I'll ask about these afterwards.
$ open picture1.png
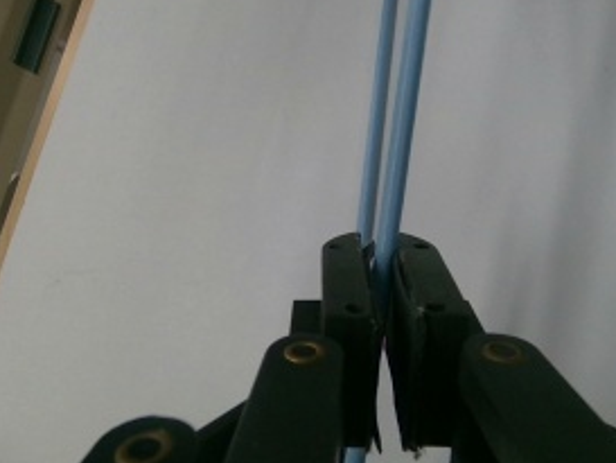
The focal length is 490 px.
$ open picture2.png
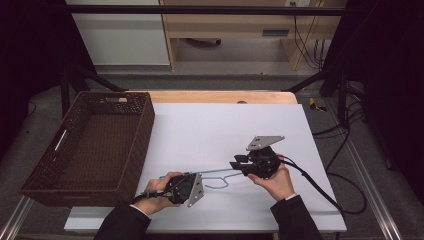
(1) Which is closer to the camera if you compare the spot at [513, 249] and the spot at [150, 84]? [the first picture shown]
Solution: The spot at [513, 249].
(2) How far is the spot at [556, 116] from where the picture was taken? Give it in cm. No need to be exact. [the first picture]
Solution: Depth: 14 cm.
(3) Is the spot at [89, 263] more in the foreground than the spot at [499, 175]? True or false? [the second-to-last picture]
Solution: false
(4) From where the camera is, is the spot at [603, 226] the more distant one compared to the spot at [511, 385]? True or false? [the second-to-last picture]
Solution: true
